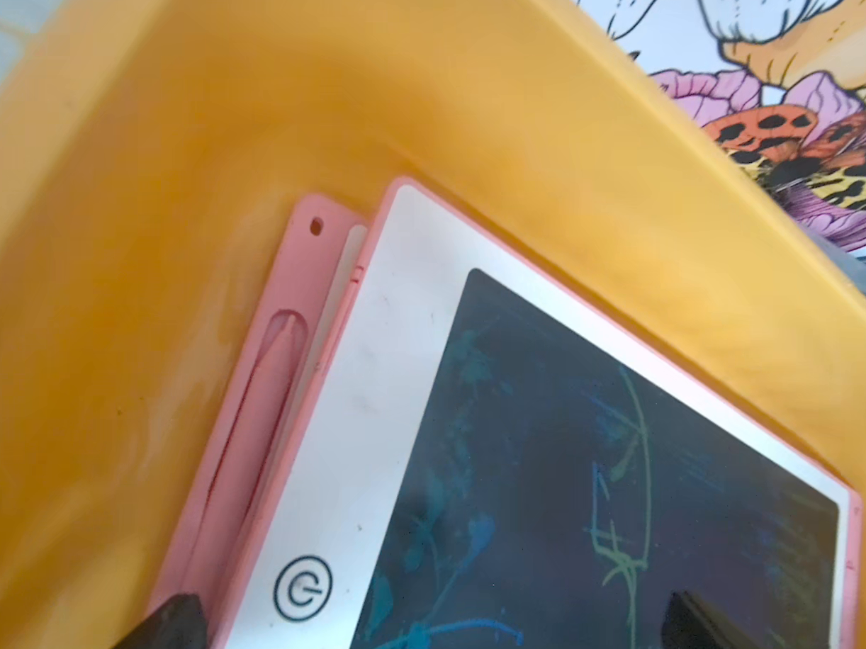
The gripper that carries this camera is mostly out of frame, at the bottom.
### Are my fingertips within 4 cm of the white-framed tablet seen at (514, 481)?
nope

